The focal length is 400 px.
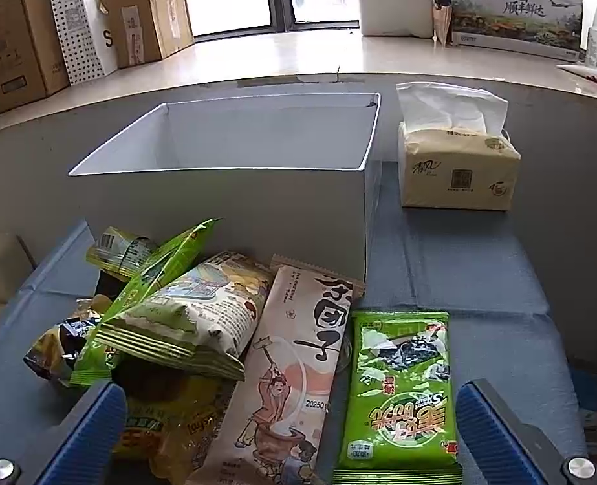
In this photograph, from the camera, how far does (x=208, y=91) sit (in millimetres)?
540

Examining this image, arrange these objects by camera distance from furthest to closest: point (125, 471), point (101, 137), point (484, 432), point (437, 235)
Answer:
1. point (101, 137)
2. point (437, 235)
3. point (125, 471)
4. point (484, 432)

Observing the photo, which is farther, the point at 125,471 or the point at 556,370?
the point at 556,370

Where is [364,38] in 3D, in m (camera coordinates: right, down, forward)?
(0.143, -0.441, 0.770)

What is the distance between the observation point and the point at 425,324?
29.0cm

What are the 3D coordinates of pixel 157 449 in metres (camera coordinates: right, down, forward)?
(-0.090, 0.131, 0.219)

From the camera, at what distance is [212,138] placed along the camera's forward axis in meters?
0.513

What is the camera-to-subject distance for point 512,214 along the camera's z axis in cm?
56.9

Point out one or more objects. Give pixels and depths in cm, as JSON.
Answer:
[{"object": "tissue pack", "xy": [456, 172], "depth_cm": 41.2}]

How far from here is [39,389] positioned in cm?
28.3

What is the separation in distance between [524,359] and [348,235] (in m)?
0.175

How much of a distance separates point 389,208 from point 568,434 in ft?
1.020

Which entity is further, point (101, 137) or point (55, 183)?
point (55, 183)

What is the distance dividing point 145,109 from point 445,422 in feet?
1.900

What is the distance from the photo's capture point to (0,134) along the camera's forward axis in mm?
623

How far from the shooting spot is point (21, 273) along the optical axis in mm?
807

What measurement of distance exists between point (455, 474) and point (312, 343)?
12.6cm

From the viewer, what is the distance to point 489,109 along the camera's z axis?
1.292ft
